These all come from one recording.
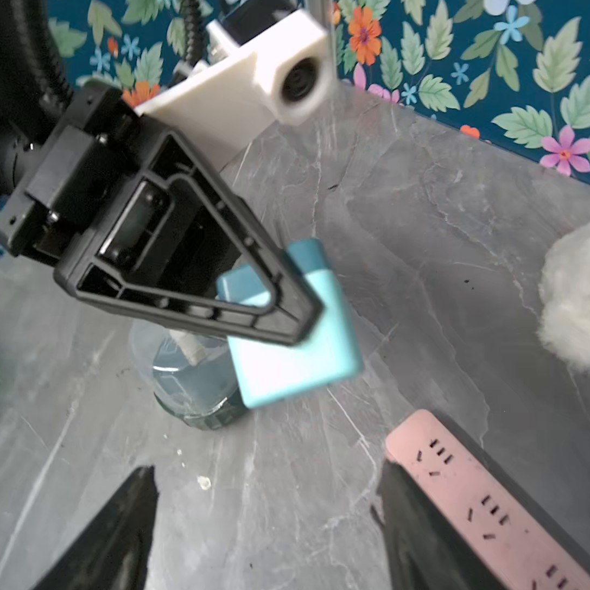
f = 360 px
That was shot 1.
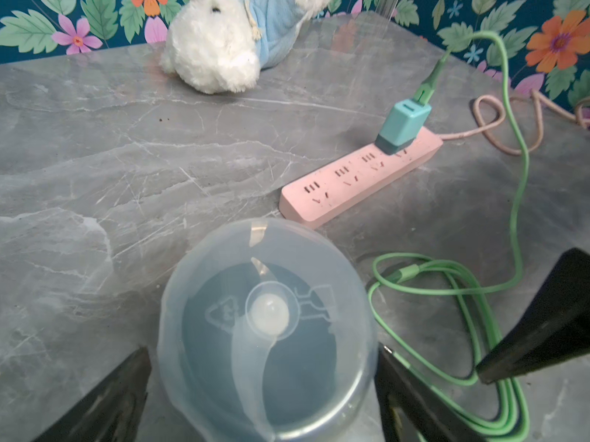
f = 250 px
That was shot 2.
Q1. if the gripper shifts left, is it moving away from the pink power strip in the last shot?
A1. Yes

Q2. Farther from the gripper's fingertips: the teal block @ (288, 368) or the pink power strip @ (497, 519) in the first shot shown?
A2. The pink power strip

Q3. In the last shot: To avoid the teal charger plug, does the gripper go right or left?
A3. Left

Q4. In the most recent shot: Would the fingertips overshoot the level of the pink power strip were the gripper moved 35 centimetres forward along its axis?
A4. Yes

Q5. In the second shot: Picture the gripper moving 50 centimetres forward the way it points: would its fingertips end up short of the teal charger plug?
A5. No

